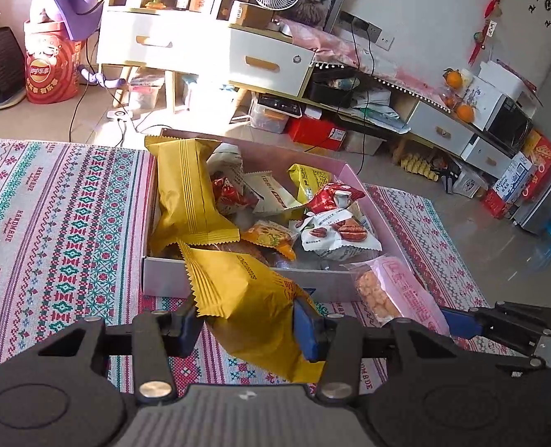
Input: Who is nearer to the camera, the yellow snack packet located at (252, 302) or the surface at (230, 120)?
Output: The yellow snack packet located at (252, 302) is closer to the camera.
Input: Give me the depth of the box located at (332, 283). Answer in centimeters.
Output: 25.4 cm or so.
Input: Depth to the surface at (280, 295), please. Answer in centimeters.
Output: I'd say 13.3 cm.
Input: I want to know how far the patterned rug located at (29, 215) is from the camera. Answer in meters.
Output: Depth: 0.223 m.
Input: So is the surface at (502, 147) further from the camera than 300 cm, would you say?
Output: no
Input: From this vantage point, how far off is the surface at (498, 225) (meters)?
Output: Around 1.671 m.
